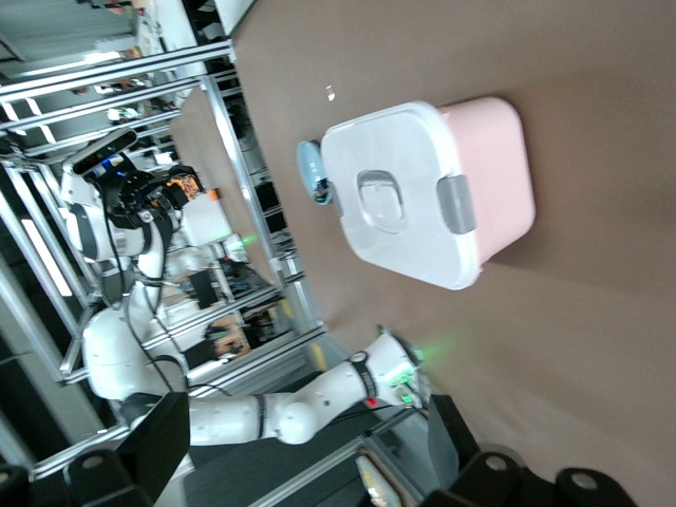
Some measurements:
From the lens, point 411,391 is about 108.2 centimeters away.
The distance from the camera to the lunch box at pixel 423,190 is 48.6 centimeters.
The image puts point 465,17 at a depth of 52.4 centimeters.
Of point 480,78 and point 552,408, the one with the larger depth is point 552,408.
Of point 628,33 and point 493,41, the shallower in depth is point 628,33.
